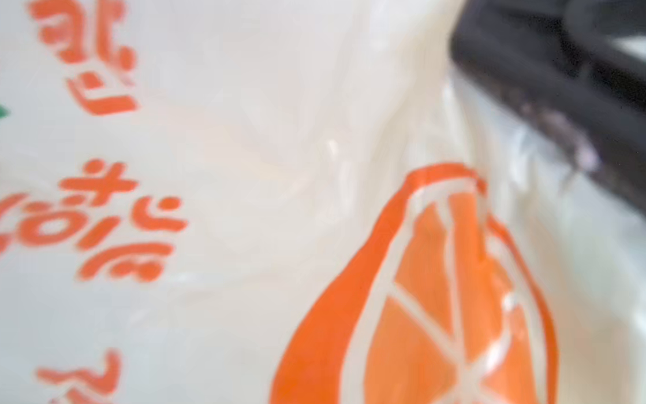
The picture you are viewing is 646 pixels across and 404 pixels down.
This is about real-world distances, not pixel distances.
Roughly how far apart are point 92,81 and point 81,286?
0.052 metres

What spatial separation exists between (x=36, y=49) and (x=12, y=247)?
5.2cm

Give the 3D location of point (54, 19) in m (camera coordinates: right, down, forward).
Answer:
(-0.071, -0.046, 0.129)

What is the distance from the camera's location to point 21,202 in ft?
0.392

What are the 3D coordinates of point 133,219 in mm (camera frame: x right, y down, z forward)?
(-47, 5, 113)

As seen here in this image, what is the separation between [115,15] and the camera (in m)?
0.123

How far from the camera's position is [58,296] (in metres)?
0.111

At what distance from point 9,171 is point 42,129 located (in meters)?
0.013

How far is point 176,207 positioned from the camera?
0.111m

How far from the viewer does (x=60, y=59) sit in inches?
4.98

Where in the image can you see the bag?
(213, 226)

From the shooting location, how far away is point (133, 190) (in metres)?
0.115

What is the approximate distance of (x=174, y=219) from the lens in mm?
111

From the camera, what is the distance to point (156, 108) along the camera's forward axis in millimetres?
117
